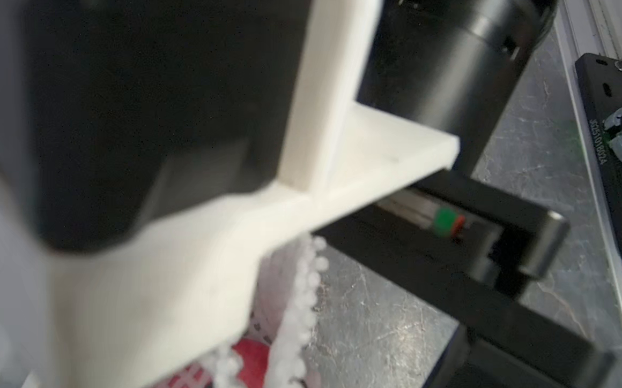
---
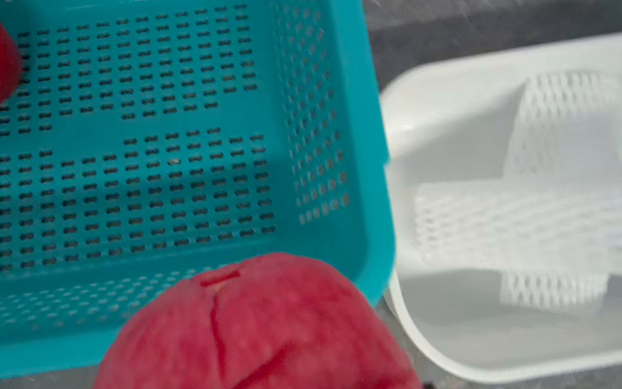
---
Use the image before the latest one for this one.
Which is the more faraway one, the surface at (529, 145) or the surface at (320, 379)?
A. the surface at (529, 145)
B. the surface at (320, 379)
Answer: A.
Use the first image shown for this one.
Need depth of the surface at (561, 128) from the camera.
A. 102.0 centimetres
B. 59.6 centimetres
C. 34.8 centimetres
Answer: C.
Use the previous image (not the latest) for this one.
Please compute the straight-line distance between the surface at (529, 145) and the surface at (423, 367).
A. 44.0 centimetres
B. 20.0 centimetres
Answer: B.
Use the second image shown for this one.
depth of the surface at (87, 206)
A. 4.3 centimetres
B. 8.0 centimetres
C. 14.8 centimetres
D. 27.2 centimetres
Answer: D.
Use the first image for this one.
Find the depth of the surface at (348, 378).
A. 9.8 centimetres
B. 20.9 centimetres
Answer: B.
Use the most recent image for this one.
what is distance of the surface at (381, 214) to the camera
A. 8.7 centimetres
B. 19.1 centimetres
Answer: B.
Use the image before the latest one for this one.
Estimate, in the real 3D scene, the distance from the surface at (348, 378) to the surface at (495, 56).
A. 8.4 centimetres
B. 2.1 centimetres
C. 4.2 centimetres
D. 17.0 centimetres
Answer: D.
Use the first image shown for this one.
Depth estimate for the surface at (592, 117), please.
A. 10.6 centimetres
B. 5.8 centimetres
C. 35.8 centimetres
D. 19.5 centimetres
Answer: C.
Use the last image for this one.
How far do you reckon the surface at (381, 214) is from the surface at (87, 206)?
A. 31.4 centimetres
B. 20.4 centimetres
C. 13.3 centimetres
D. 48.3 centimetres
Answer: B.
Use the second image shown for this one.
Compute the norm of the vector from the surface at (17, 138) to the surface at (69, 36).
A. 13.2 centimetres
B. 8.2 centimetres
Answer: B.
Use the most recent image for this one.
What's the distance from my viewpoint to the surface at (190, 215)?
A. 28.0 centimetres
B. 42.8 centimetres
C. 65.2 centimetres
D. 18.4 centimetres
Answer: A.
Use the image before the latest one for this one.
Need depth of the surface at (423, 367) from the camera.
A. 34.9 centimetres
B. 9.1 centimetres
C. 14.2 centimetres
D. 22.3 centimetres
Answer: D.
